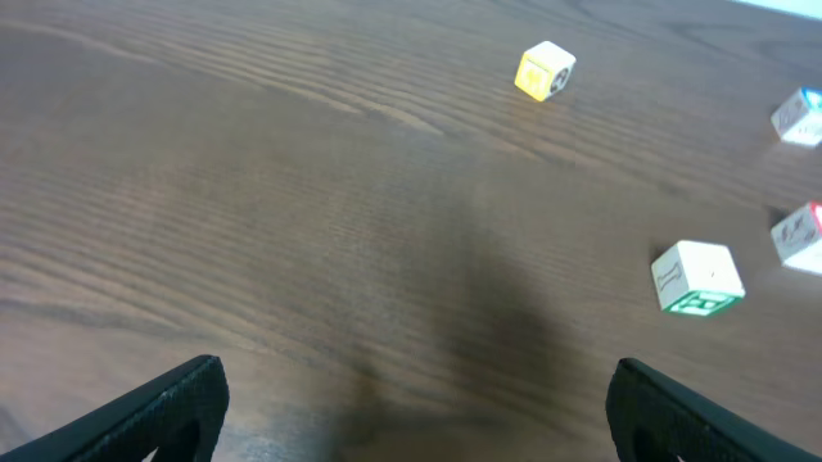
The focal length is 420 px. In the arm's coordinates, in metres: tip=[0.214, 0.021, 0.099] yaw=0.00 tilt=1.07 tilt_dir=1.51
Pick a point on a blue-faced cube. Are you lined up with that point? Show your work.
Blue-faced cube: pixel (798, 116)
Going straight down, the gripper lands at: (382, 448)
Offset right in the image ~ 0.318 m
Offset up in the image ~ 0.243 m
Image right, in the arm's axes = (cos(yaw), sin(yaw)) = (cos(0.00), sin(0.00)) = (1.000, 0.000)
Image up, in the arm's axes = (-sin(yaw), cos(yaw)) = (0.000, 1.000)
Move = offset right * image right + offset up * image up = 0.318 * (1.000, 0.000) + 0.243 * (0.000, 1.000) = (0.318, 0.243) m
Goal = tip + move = (0.214, 0.021) + (0.318, 0.243) = (0.532, 0.264) m
Distance to move = sqrt(0.318**2 + 0.243**2) = 0.400 m
Lined up (within 0.02 m)? 0.400 >= 0.02, so no
